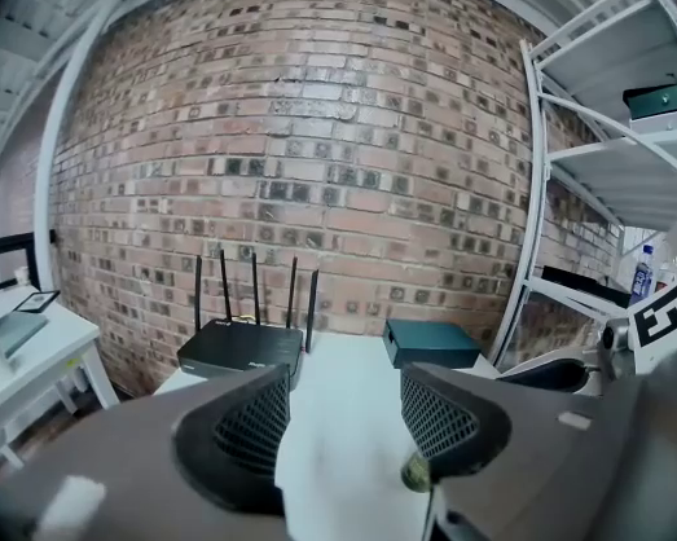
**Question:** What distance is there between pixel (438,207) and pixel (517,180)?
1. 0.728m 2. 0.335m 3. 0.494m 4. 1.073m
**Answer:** 2.

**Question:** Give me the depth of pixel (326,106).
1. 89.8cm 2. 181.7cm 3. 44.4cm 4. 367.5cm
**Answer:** 3.

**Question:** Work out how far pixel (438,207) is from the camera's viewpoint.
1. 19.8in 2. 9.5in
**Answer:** 1.

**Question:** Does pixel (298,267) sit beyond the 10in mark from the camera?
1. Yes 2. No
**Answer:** 1.

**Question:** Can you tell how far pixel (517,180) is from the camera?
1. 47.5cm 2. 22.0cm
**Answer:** 1.

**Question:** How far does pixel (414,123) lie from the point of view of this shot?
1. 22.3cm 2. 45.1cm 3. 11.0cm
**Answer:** 2.

